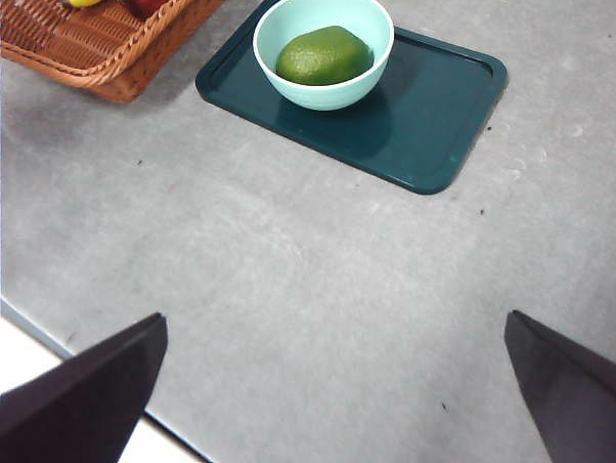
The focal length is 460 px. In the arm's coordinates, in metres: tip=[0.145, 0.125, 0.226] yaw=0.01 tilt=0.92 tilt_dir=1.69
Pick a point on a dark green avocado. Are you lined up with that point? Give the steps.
Dark green avocado: pixel (324, 55)
Going straight down, the gripper lands at: (378, 426)
Error right in the image ≈ -0.030 m
Error up in the image ≈ 0.279 m
Image right, in the arm's axes = (cos(yaw), sin(yaw)) = (cos(0.01), sin(0.01)) = (1.000, 0.010)
Image up, in the arm's axes = (-sin(yaw), cos(yaw)) = (-0.010, 1.000)
Move = error right · image right + error up · image up = -0.030 · (1.000, 0.010) + 0.279 · (-0.010, 1.000) = (-0.033, 0.279) m
Goal = tip + move = (0.145, 0.125) + (-0.033, 0.279) = (0.112, 0.404) m
Distance to move = √((-0.033)² + 0.279²) = 0.281 m
Lined up (within 0.02 m)? 0.281 ≥ 0.02, so no
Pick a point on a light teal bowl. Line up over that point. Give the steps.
Light teal bowl: pixel (322, 93)
Going straight down, the gripper lands at: (378, 426)
Error right in the image ≈ -0.033 m
Error up in the image ≈ 0.240 m
Image right, in the arm's axes = (cos(yaw), sin(yaw)) = (cos(0.01), sin(0.01)) = (1.000, 0.010)
Image up, in the arm's axes = (-sin(yaw), cos(yaw)) = (-0.010, 1.000)
Move = error right · image right + error up · image up = -0.033 · (1.000, 0.010) + 0.240 · (-0.010, 1.000) = (-0.035, 0.240) m
Goal = tip + move = (0.145, 0.125) + (-0.035, 0.240) = (0.110, 0.365) m
Distance to move = √((-0.035)² + 0.240²) = 0.243 m
Already lined up (within 0.02 m)? 0.243 ≥ 0.02, so no
